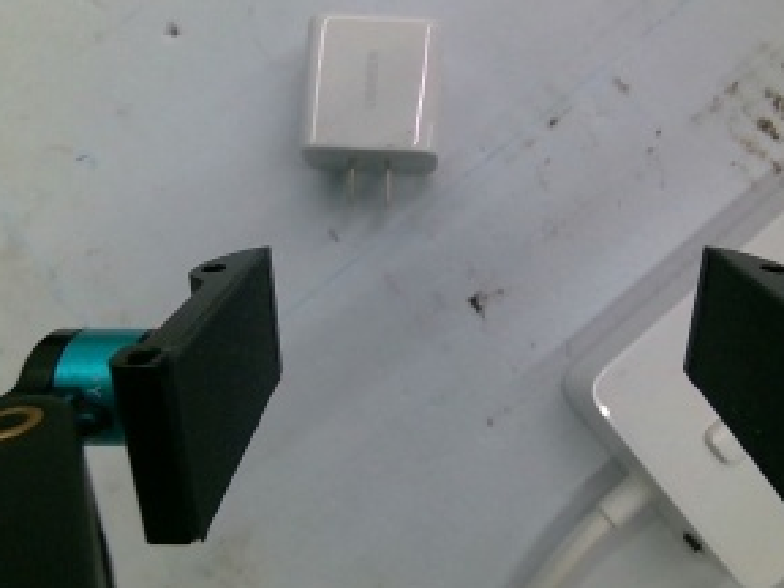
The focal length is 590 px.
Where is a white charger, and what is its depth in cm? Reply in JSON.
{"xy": [374, 53], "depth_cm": 20.0}
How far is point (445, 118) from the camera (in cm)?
22.6
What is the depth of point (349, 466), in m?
0.207
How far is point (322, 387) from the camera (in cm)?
21.0
